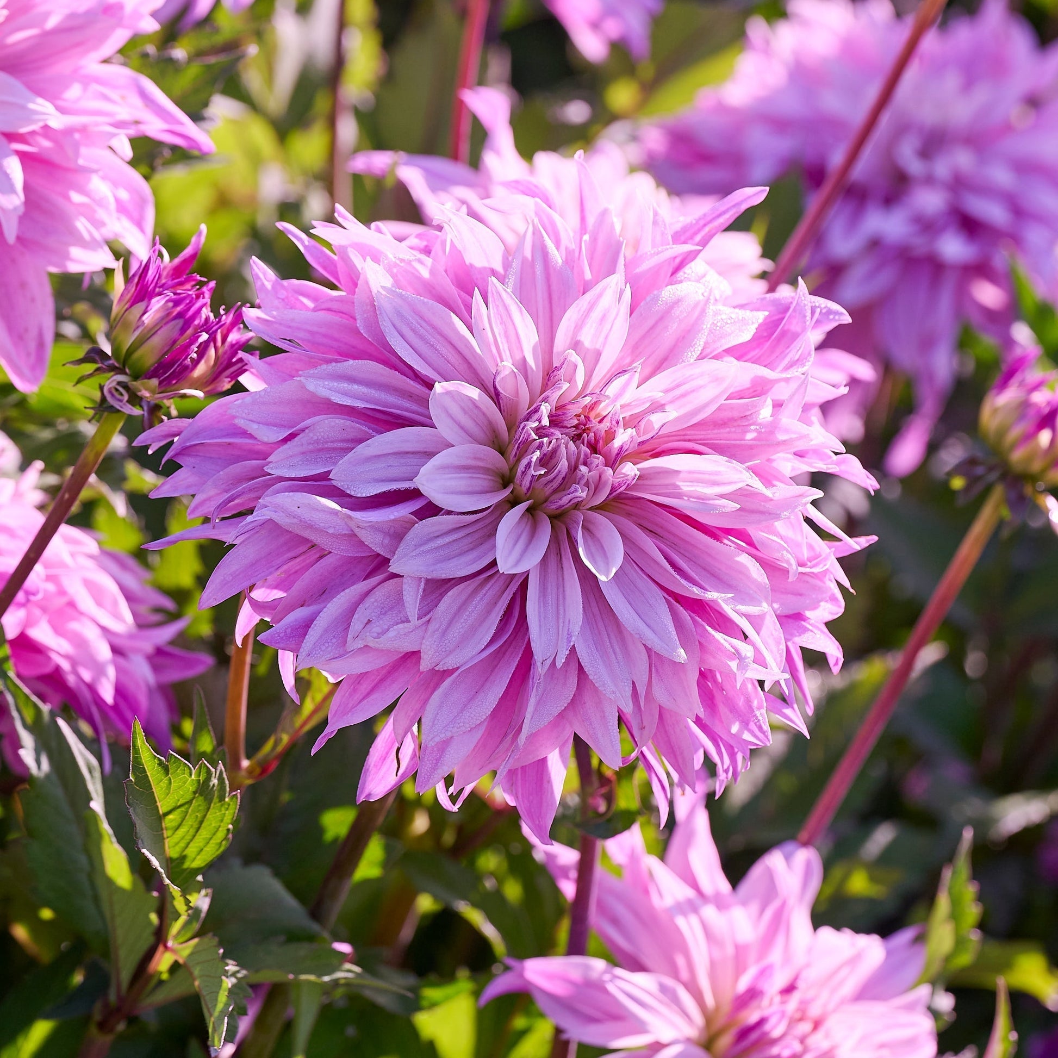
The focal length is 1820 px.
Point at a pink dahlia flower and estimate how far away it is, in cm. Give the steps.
Pixel: (528, 493)
Endpoints: (163, 424), (840, 572)
Apparent span = sqrt((840 - 163)^2 + (572 - 424)^2) = 693 px
True span: about 14.6 cm
Depth = focal length * true span / apparent span = 1820 * 14.6 / 693 = 38.3 cm
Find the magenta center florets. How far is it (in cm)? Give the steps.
Pixel: (570, 450)
Endpoints: (515, 501), (618, 406)
Apparent span = sqrt((618 - 515)^2 + (501 - 406)^2) = 140 px
True span: about 3.0 cm
Depth = focal length * true span / apparent span = 1820 * 3.0 / 140 = 39.0 cm
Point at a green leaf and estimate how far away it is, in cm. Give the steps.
Pixel: (79, 841)
Endpoints: (10, 676), (127, 984)
Apparent span = sqrt((127 - 10)^2 + (984 - 676)^2) = 329 px
True span: about 7.7 cm
Depth = focal length * true span / apparent span = 1820 * 7.7 / 329 = 42.6 cm
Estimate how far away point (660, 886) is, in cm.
46.3
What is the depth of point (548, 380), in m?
0.401
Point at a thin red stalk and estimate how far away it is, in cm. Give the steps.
Pixel: (904, 665)
Endpoints: (806, 842), (1003, 490)
Apparent span = sqrt((1003 - 806)^2 + (842 - 490)^2) = 403 px
True span: about 10.7 cm
Depth = focal length * true span / apparent span = 1820 * 10.7 / 403 = 48.3 cm
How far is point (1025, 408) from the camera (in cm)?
46.5
